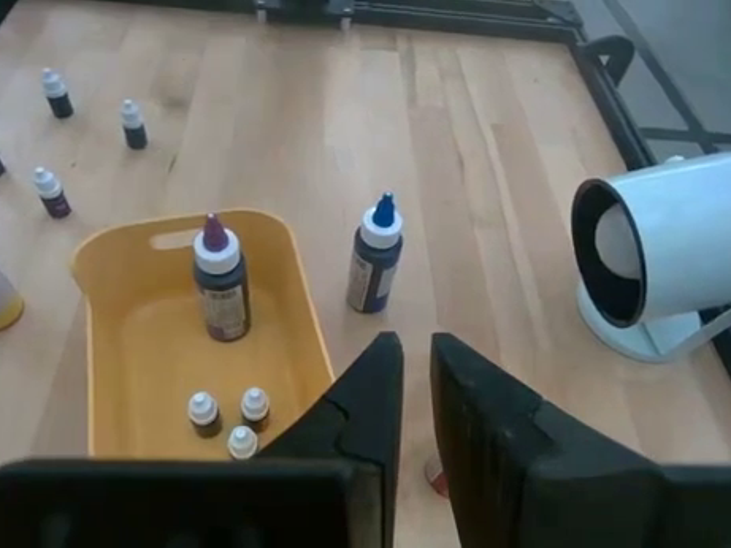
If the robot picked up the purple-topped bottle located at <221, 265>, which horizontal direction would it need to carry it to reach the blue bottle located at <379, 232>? Right.
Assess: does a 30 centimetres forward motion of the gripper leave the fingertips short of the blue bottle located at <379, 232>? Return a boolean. False
